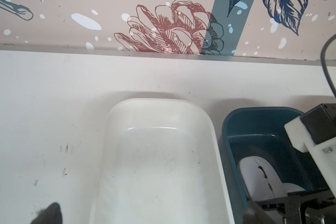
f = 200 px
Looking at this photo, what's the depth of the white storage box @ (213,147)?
27.7cm

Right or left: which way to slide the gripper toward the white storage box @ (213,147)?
right

